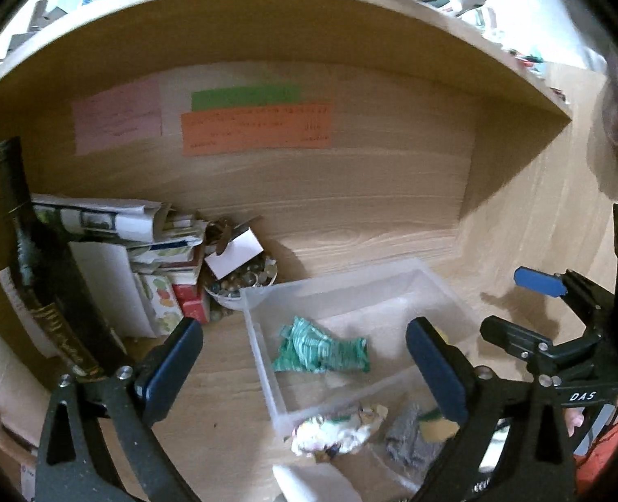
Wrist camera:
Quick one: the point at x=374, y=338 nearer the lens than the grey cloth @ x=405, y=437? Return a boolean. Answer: False
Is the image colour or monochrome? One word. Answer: Colour
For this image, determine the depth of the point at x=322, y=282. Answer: 29.6 cm
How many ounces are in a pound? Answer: 16 ounces
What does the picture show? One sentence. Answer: Black gripper jaws with blue pads reach toward a cluttered wooden shelf area holding a clear plastic bin with a crumpled green item inside.
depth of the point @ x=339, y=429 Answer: 15.8 cm
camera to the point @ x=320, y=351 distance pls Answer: 25.9 cm
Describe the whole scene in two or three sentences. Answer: A clear plastic bin with a crumpled green item in it sits on a wooden surface, with a dark bottle, a stack of papers and a bowl of small items to its left. Pink, green and orange paper notes are stuck to the wooden back panel under a curved shelf. Black gripper parts with blue pads are in the foreground, near some crumpled wrappers and grey material.
